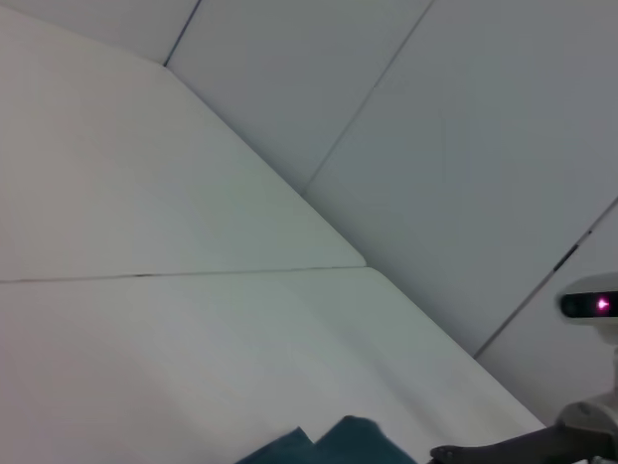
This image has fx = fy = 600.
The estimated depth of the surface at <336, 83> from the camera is 39.7 in.
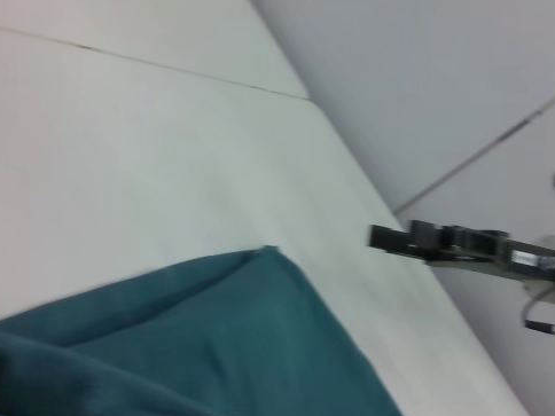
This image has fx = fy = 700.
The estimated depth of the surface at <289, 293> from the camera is 23.2 in.
